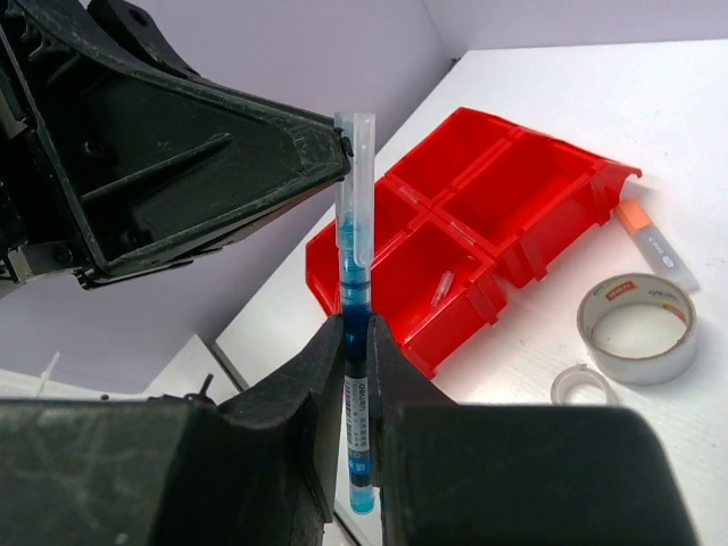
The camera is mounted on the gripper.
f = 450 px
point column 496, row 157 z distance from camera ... 50.3 centimeters
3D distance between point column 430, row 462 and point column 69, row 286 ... 72.3 centimeters
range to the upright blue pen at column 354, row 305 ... 13.8 centimeters
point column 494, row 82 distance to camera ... 72.9 centimeters
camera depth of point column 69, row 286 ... 61.5 centimeters
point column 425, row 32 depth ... 83.8 centimeters
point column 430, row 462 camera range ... 3.1 centimeters
